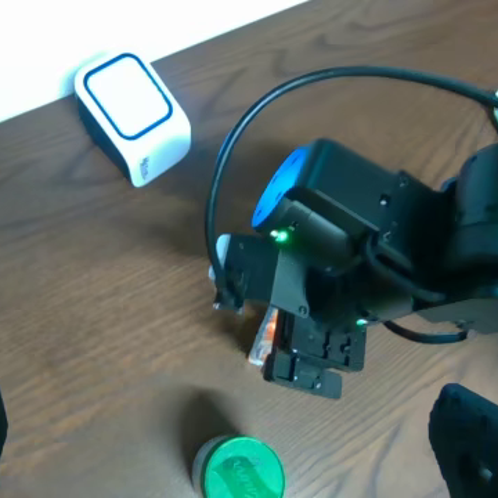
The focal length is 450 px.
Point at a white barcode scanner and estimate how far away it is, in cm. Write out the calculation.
Pixel: (133, 116)
Edge pixels: (94, 62), (167, 168)
Apparent size = √((167 − 94)² + (168 − 62)²) = 129 px
Actual size ≈ 13.6 cm
Depth = focal length × actual size / apparent size = 450 × 13.6 / 129 = 47.4 cm
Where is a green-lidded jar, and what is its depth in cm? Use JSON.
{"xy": [237, 465], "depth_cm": 35.8}
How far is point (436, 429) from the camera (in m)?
0.094
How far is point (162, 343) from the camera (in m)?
0.466
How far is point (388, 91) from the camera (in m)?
0.652
